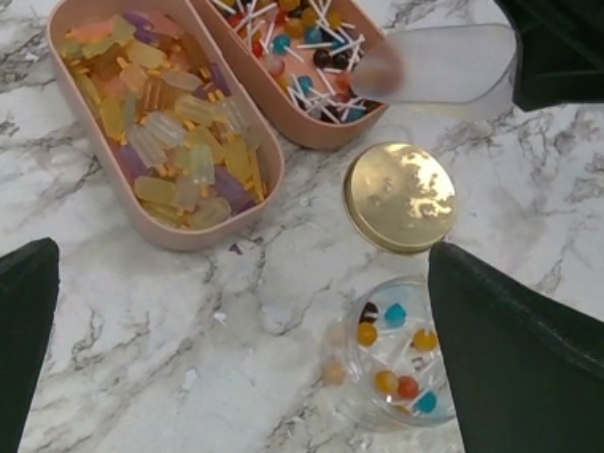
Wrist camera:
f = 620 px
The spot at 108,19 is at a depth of 41.6 cm.
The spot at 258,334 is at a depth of 39.7 cm.
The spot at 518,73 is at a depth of 32.8 cm.
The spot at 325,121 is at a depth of 45.1 cm.
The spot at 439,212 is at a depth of 45.6 cm.
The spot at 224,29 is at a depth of 42.5 cm.
